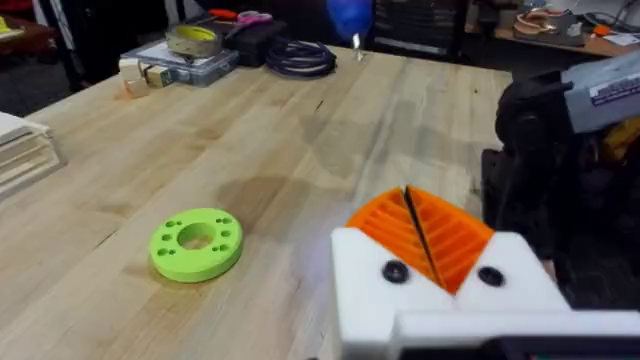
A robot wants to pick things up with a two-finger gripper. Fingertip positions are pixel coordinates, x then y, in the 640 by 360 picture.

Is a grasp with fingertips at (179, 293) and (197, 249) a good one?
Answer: Yes

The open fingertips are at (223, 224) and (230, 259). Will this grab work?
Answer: No

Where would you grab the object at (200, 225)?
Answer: [[173, 298], [198, 246]]

